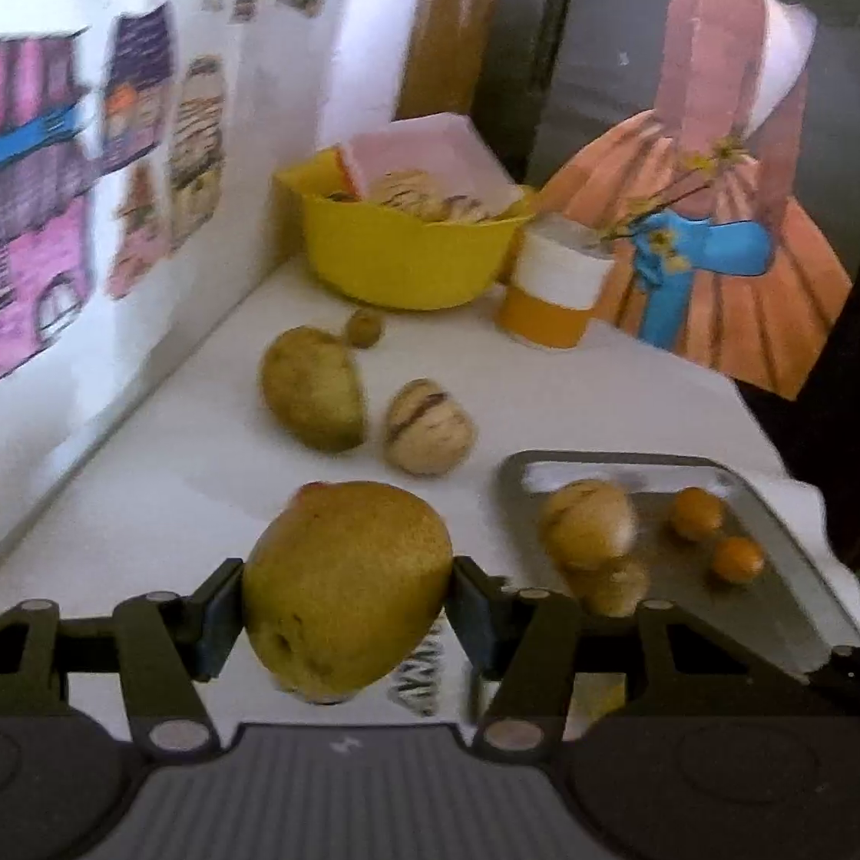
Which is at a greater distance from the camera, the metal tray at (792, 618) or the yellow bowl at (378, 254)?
The yellow bowl.
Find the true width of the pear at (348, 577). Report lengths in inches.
Approx. 2.2 inches.
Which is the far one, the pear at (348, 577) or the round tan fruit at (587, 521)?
The round tan fruit.
